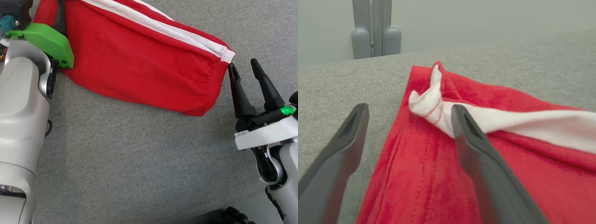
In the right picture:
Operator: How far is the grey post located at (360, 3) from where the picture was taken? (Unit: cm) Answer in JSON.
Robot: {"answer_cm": 36.1}
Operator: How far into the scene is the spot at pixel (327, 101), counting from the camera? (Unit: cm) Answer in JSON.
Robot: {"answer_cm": 12.2}
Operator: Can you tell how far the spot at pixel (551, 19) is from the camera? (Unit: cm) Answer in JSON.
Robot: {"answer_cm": 62.1}
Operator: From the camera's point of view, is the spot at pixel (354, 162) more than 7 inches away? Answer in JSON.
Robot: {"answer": false}
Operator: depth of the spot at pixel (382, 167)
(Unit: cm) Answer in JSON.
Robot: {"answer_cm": 10.4}
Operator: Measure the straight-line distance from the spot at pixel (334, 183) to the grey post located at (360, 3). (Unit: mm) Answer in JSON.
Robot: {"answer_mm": 398}
